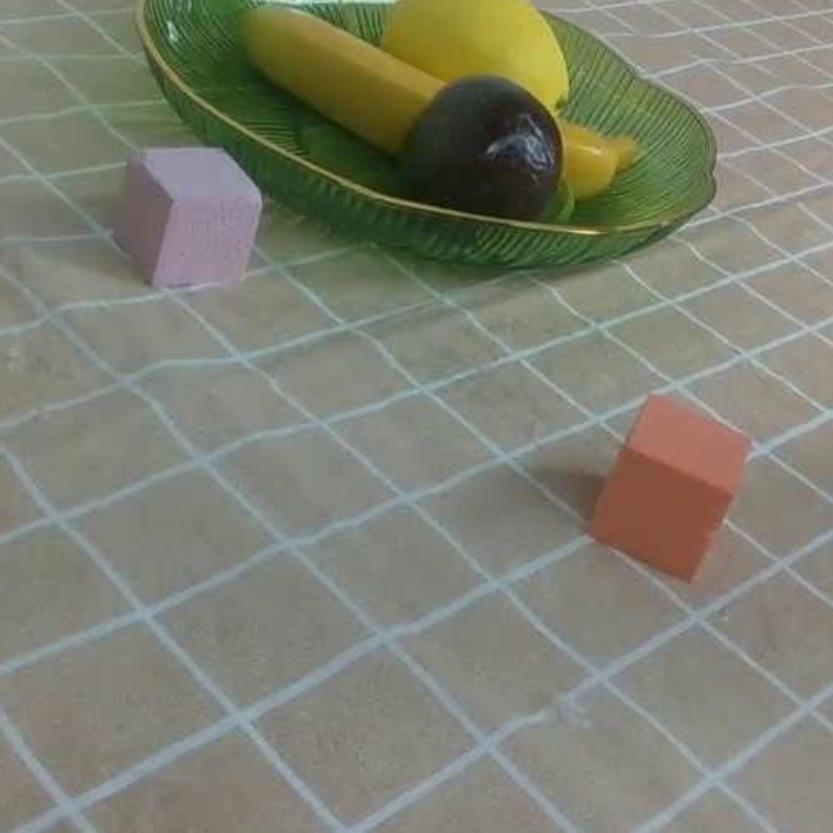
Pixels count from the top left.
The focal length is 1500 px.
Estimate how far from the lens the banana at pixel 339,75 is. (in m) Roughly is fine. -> 0.64
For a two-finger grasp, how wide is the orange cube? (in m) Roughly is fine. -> 0.04
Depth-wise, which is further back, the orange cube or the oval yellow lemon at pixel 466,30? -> oval yellow lemon
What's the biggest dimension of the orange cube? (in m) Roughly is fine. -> 0.05
